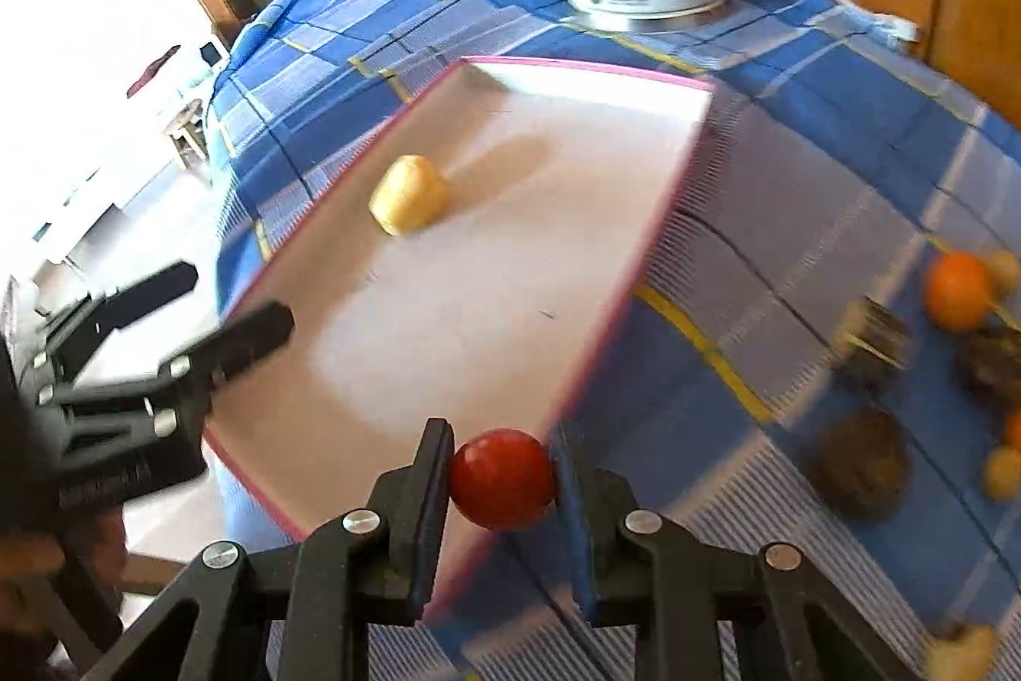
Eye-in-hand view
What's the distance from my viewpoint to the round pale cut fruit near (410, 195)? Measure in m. 0.244 metres
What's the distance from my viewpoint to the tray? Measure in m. 0.220 metres
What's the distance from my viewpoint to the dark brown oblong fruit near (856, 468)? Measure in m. 0.125 metres
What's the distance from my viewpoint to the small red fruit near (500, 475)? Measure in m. 0.105 metres
